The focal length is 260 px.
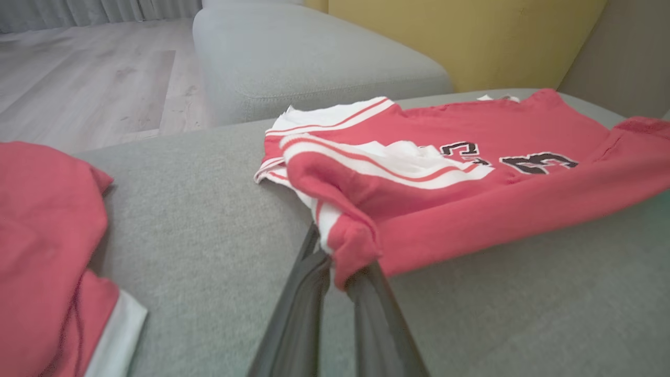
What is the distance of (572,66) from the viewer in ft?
2.18

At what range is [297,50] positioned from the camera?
57.3cm

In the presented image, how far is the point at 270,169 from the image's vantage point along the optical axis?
20.7cm

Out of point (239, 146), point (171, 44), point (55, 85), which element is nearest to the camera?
point (239, 146)

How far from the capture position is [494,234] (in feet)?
0.42

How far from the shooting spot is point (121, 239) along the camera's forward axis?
0.17m

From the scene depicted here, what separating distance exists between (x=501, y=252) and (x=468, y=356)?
0.08 meters

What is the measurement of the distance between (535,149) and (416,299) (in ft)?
0.72

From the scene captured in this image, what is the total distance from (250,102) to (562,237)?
18.80 inches

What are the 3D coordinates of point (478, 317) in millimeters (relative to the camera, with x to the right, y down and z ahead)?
(81, 66, 141)

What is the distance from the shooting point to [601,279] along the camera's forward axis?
6.37 inches

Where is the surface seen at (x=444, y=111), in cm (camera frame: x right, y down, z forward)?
(13.6, -11.1, 31.5)

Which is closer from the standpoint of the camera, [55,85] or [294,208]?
[294,208]

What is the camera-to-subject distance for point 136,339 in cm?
12.2

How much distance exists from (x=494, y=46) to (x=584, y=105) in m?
0.25

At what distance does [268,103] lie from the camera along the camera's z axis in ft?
1.53

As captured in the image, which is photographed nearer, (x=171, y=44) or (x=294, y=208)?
(x=294, y=208)

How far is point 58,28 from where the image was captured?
2235mm

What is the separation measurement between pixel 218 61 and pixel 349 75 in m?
0.32

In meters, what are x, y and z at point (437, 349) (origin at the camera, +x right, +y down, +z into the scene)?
(0.053, 0.077, 0.129)

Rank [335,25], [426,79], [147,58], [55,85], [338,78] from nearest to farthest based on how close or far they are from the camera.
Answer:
[338,78], [426,79], [335,25], [55,85], [147,58]

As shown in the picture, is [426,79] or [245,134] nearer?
[245,134]

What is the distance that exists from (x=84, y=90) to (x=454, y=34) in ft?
5.54
